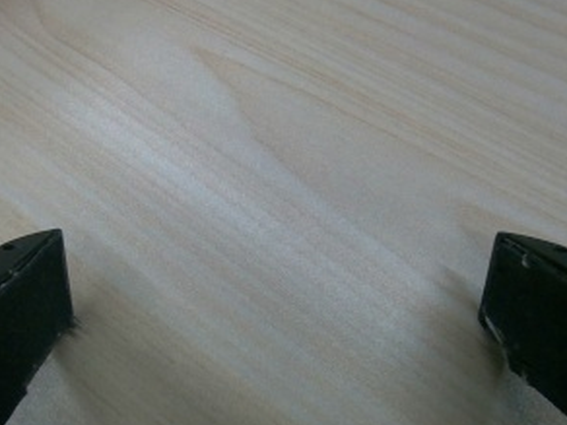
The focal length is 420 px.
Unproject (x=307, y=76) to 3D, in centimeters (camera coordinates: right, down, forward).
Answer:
(0.7, -4.0, 12.7)

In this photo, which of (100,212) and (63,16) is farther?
(63,16)

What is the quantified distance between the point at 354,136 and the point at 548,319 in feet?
0.212

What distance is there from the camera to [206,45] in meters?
0.129

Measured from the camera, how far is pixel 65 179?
0.106 metres

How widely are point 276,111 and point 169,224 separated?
4.5cm

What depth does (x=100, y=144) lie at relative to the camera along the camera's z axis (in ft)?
0.366

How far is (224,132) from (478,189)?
2.73 inches

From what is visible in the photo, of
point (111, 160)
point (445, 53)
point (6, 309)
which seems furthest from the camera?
point (445, 53)

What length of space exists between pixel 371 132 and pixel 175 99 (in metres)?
0.056

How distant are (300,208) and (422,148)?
39mm

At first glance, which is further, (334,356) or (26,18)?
(26,18)

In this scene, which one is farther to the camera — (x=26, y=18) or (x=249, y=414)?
(x=26, y=18)

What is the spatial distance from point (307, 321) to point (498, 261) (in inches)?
1.60

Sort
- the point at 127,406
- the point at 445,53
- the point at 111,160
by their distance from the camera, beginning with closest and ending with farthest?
the point at 127,406, the point at 111,160, the point at 445,53

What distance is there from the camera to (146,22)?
131 mm

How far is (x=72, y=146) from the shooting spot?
11.1 cm

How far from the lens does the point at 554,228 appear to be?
0.374 ft

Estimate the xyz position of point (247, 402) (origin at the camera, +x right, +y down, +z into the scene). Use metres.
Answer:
(-0.008, 0.041, 0.090)

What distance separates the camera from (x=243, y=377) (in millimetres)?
92

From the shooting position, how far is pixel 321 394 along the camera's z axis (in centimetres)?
9.2

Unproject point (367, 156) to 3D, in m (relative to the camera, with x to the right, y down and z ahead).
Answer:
(0.022, -0.015, 0.118)

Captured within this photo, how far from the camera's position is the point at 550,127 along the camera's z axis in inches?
5.00
